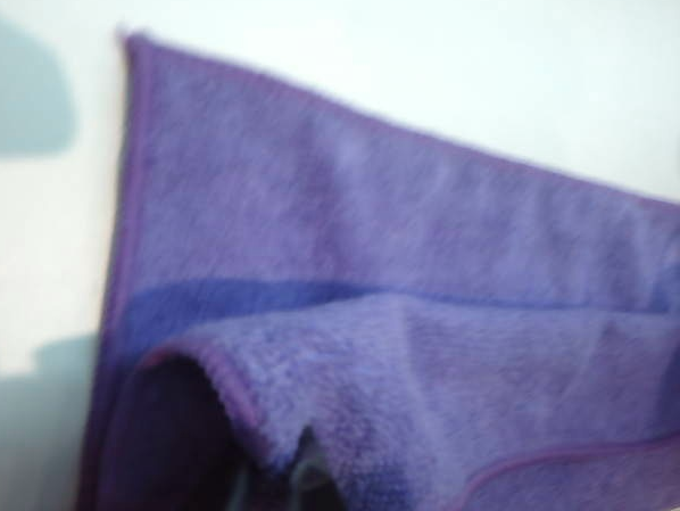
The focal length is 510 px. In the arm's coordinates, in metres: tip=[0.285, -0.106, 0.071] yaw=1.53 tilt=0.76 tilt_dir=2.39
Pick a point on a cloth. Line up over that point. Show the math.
Cloth: at (444, 308)
Going straight down, the gripper lands at: (275, 446)
Gap right in the picture ≈ 0.078 m
Gap up in the picture ≈ 0.020 m
Picture right, in the arm's axes = (cos(yaw), sin(yaw)) = (cos(1.53), sin(1.53)) = (0.041, 0.999)
Picture up, in the arm's axes = (-sin(yaw), cos(yaw)) = (-0.999, 0.041)
Move = gap right × picture right + gap up × picture up = 0.078 × (0.041, 0.999) + 0.020 × (-0.999, 0.041) = (-0.017, 0.079) m
New position = tip + move = (0.285, -0.106) + (-0.017, 0.079) = (0.268, -0.027) m
Distance to move = √((-0.017)² + 0.079²) = 0.081 m
Lined up before the move (within 0.02 m)? 0.081 ≥ 0.02, so no
